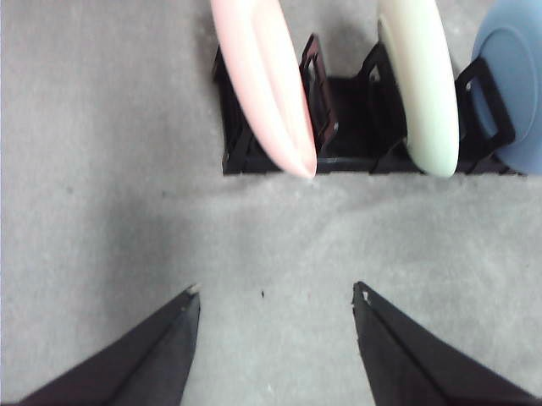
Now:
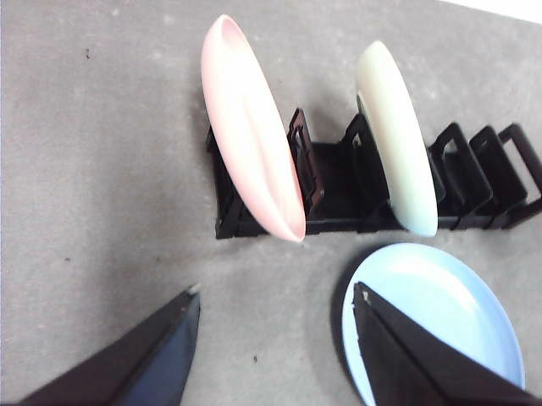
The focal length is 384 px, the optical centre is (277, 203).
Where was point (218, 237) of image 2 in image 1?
[225, 172]
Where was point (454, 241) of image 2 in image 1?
[468, 185]
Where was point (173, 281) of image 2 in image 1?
[179, 215]
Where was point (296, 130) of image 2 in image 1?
[310, 60]
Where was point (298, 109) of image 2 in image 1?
[313, 35]
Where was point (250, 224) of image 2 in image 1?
[258, 160]
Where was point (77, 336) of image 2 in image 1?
[83, 266]
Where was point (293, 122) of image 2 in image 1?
[306, 51]
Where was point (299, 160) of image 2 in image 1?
[311, 93]
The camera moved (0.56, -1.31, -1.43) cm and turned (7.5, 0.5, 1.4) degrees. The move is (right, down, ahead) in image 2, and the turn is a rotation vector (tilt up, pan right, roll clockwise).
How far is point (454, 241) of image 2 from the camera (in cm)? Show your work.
Same point in image 1: (468, 185)
Lens distortion: small
Corrected for the turn = (468, 185) rotated by (-7.5, -0.5, -1.4) degrees = (464, 231)
Disparity in x = 464 - 454 = 10 px
Pixels from centre = 464 - 277 = 187 px
Depth = (focal length * move right - pixels from centre * move ahead) / disparity = (384 * 0.56 - 187 * (-1.43)) / 10 = (215.04 - (-267.41)) / 10 = 482.45 / 10 = 48.2 cm
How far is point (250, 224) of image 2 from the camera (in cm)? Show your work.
Same point in image 1: (258, 160)
Lens distortion: small
Corrected for the turn = (258, 160) rotated by (-7.5, -0.5, -1.4) degrees = (254, 211)
Disparity in y = 211 - 224 = -13 px
Pixels from centre = 211 - 203 = 8 px
Depth = (focal length * move down - pixels from centre * move ahead) / disparity = (384 * (-1.31) - 8 * (-1.43)) / (-13) = (-503.04 - (-11.44)) / (-13) = -491.6 / (-13) = 37.8 cm
